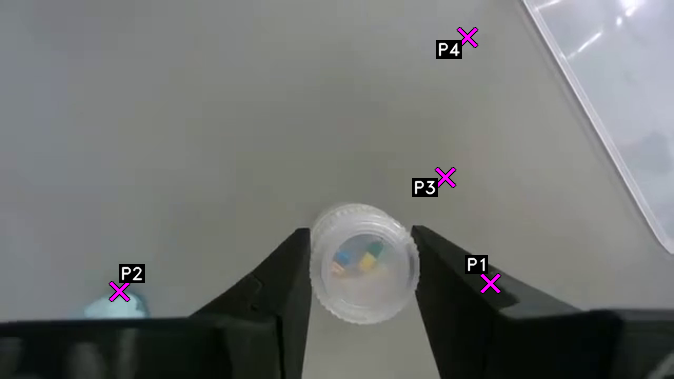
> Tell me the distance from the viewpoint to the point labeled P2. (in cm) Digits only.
15.3
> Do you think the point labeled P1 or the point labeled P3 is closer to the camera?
point labeled P1
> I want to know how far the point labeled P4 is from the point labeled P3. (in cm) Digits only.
7.0
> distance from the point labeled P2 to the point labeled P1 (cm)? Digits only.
15.7
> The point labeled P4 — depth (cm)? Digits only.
16.7
